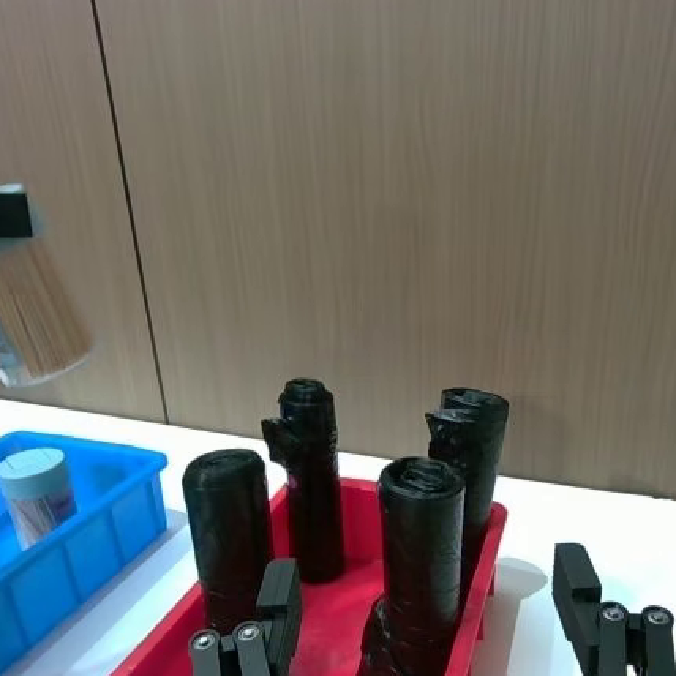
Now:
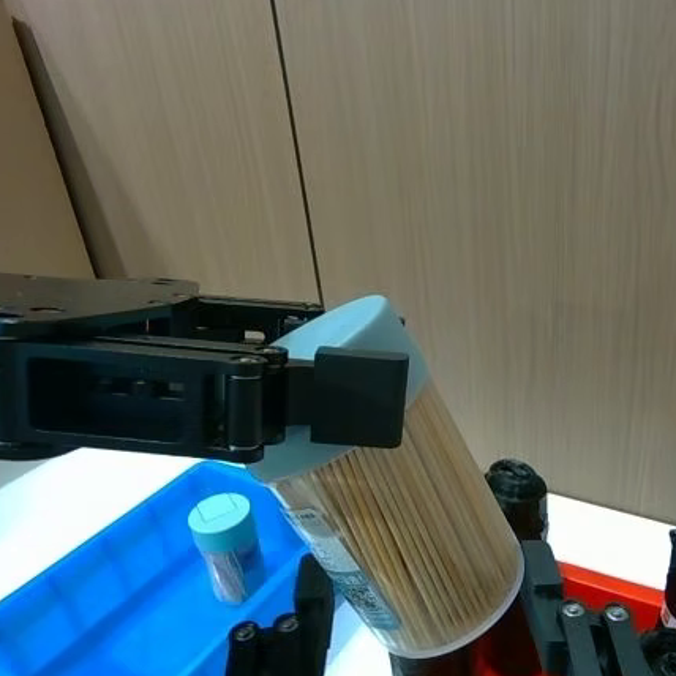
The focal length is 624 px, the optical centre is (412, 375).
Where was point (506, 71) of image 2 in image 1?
[304, 78]
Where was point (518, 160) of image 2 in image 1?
[317, 153]
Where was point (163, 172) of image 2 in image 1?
out of view
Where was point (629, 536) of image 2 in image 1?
hidden
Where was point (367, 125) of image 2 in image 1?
[186, 121]
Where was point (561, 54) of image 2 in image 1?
[347, 66]
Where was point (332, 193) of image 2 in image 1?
[154, 183]
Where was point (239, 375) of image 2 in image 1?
moved
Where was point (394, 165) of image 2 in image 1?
[211, 157]
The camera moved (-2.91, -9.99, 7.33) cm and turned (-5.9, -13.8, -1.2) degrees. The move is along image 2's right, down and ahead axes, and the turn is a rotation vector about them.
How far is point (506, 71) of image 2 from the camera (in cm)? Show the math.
Match in image 1: (304, 78)
Lens distortion: small
Without the rotation = (304, 78) rotated by (5.9, 13.8, 1.2) degrees = (461, -2)
Parallax in y = -2 - 71 = -73 px
Pixels from centre = -2 - 375 = -377 px
Depth = (focal length * move down - pixels from centre * move ahead) / parallax = (624 * (-9.99) - (-377) * 7.33) / (-73) = (-6233.76 - (-2763.41)) / (-73) = -3470.35 / (-73) = 47.5 cm
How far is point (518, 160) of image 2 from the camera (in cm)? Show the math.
Match in image 1: (317, 153)
Lens distortion: small
Without the rotation = (317, 153) rotated by (5.9, 13.8, 1.2) degrees = (473, 79)
Parallax in y = 79 - 160 = -81 px
Pixels from centre = 79 - 375 = -296 px
Depth = (focal length * move down - pixels from centre * move ahead) / parallax = (624 * (-9.99) - (-296) * 7.33) / (-81) = (-6233.76 - (-2169.68)) / (-81) = -4064.08 / (-81) = 50.2 cm
